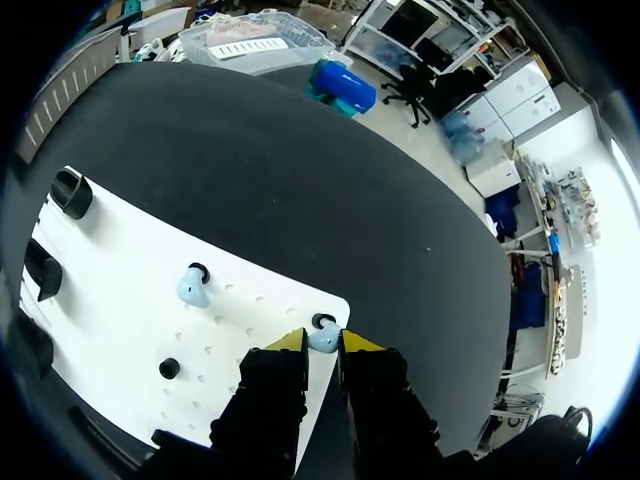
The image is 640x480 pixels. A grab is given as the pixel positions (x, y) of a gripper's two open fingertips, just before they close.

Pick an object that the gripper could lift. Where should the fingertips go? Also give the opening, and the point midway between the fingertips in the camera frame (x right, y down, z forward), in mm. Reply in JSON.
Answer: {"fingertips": [[171, 300], [228, 282]], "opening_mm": 36, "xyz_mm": [-68, 22, 99]}

